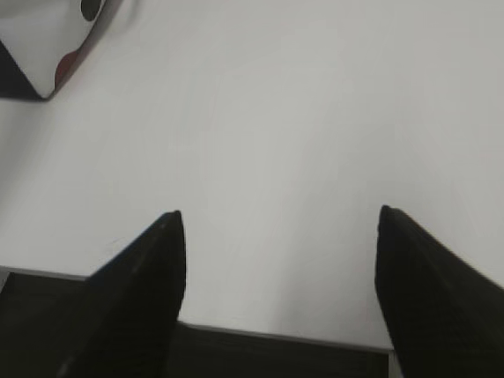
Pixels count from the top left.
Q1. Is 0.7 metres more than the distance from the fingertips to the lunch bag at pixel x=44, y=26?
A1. yep

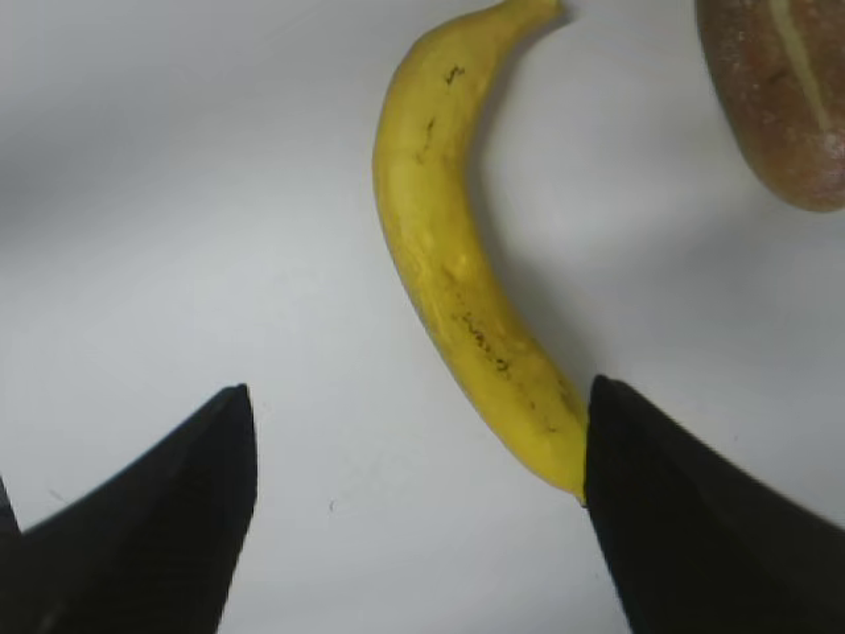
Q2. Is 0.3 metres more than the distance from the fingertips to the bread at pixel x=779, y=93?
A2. yep

